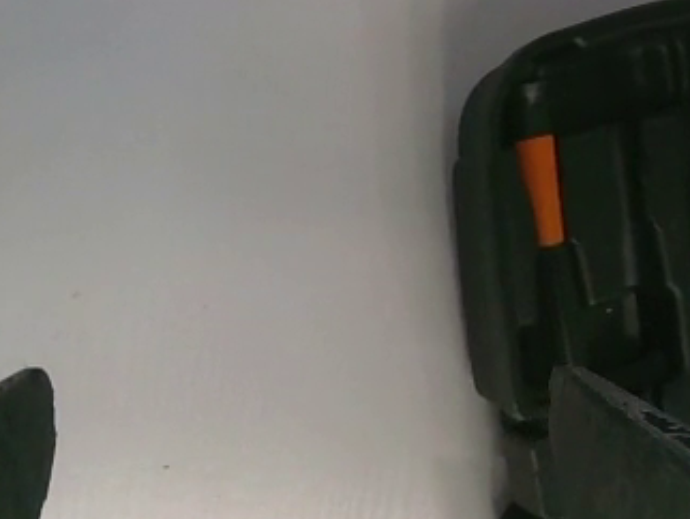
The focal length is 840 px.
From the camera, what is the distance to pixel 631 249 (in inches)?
10.28

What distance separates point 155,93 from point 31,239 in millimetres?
52

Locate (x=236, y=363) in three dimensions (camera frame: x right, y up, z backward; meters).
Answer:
(-0.032, -0.031, -0.244)

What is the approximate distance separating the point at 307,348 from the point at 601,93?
11.7 centimetres

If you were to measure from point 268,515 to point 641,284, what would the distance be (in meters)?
0.14

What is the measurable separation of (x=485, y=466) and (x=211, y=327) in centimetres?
10.5

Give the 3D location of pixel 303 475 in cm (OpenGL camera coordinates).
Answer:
(-1.3, -6.6, -25.3)

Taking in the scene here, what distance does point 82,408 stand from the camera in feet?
0.75

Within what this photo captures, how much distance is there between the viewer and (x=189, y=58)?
234 mm

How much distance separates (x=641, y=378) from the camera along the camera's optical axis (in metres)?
0.27

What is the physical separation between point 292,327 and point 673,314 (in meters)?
0.12

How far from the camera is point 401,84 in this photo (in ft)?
0.85

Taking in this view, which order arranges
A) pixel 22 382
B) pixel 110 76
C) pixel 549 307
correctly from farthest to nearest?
pixel 549 307
pixel 110 76
pixel 22 382

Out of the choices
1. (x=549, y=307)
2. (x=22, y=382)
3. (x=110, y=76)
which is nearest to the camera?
(x=22, y=382)

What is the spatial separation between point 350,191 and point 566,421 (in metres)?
0.13

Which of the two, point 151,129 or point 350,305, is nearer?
point 151,129

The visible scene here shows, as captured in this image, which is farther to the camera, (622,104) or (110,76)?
(622,104)

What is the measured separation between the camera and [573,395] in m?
0.14

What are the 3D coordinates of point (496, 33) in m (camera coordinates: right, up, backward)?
(0.048, 0.071, -0.268)

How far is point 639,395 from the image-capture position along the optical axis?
266 mm

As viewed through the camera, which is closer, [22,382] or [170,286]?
[22,382]

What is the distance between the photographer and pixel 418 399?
0.27m

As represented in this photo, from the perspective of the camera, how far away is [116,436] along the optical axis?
23.2cm
